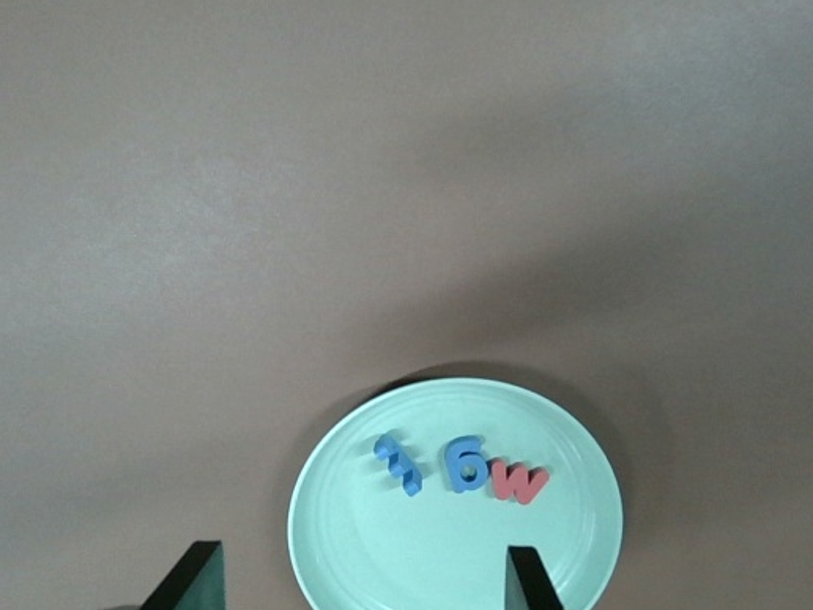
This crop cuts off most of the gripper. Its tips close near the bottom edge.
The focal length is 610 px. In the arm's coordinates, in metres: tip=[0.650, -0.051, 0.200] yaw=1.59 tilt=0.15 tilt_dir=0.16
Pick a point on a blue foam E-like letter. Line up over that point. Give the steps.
Blue foam E-like letter: at (389, 451)
Spot straight below the gripper: (378, 379)
Offset right in the image ≈ 0.006 m
Offset up in the image ≈ -0.039 m
Image right, in the arm's axes = (cos(yaw), sin(yaw)) = (cos(1.59), sin(1.59)) = (-0.019, 1.000)
Image up, in the arm's axes = (-sin(yaw), cos(yaw)) = (-1.000, -0.019)
Move = offset right × image right + offset up × image up = 0.006 × (-0.019, 1.000) + (-0.039) × (-1.000, -0.019) = (0.039, 0.007) m
Target = tip + move = (0.650, -0.051) + (0.039, 0.007) = (0.689, -0.044) m
Length of the move = √(0.039² + 0.007²) = 0.040 m
Lined up before the move (within 0.02 m)? 0.040 ≥ 0.02, so no
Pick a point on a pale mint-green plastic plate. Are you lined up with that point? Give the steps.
Pale mint-green plastic plate: at (396, 569)
Spot straight below the gripper: (378, 379)
Offset right in the image ≈ 0.008 m
Offset up in the image ≈ -0.128 m
Image right, in the arm's axes = (cos(yaw), sin(yaw)) = (cos(1.59), sin(1.59)) = (-0.019, 1.000)
Image up, in the arm's axes = (-sin(yaw), cos(yaw)) = (-1.000, -0.019)
Move = offset right × image right + offset up × image up = 0.008 × (-0.019, 1.000) + (-0.128) × (-1.000, -0.019) = (0.128, 0.010) m
Target = tip + move = (0.650, -0.051) + (0.128, 0.010) = (0.778, -0.041) m
Length of the move = √(0.128² + 0.010²) = 0.128 m
Lined up (within 0.02 m)? 0.128 ≥ 0.02, so no
